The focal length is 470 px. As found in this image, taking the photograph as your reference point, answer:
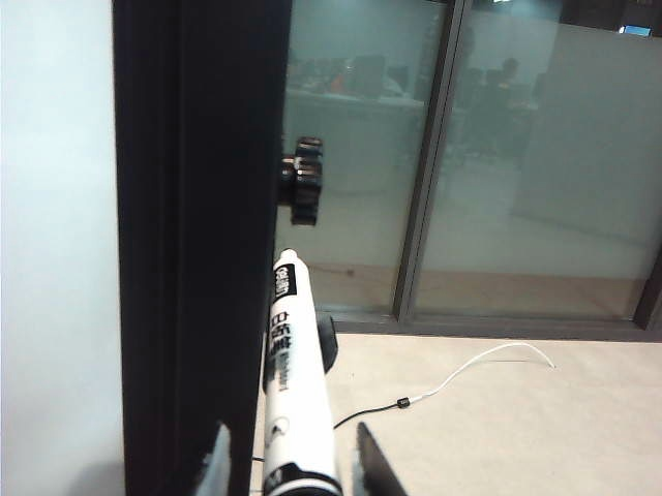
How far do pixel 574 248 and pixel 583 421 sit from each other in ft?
1.862

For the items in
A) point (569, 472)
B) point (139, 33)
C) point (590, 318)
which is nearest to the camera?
point (139, 33)

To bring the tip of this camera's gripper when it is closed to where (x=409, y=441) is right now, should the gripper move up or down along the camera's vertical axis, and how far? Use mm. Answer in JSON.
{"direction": "down", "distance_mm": 510}

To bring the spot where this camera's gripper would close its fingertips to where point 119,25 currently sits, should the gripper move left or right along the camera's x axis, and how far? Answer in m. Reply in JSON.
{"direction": "left", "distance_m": 0.034}

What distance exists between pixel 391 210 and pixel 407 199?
0.058 metres

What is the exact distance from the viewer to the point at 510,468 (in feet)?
4.156

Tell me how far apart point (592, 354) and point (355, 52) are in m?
1.488

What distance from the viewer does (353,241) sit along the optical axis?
1.518 m

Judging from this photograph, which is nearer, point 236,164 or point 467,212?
point 236,164

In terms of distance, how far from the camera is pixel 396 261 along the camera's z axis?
5.137 ft

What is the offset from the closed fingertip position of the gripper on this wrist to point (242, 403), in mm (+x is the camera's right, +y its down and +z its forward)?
(-14, 1, 19)

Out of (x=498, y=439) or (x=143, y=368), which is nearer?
(x=143, y=368)

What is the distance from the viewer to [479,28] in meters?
1.290

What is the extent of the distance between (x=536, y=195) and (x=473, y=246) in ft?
0.841

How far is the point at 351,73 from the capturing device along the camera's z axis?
4.242ft

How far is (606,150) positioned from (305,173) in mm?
1673

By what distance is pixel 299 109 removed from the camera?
131.8 centimetres

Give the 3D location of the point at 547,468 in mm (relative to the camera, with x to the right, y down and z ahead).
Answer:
(571, 603, 1280)

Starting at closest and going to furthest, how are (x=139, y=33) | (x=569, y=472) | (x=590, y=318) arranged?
(x=139, y=33)
(x=569, y=472)
(x=590, y=318)

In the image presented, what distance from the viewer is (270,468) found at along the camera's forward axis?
3.53 inches

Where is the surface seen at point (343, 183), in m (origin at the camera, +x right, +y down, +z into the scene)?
(0.021, -0.193, 1.430)

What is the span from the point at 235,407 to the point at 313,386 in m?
0.022

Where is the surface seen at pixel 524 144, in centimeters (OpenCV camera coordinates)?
(57.9, -31.6, 145.4)

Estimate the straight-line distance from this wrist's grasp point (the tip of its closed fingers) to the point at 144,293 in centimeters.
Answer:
4.6

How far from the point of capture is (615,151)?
1512 mm

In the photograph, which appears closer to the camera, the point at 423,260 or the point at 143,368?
the point at 143,368

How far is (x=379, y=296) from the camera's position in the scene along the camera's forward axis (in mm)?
1625
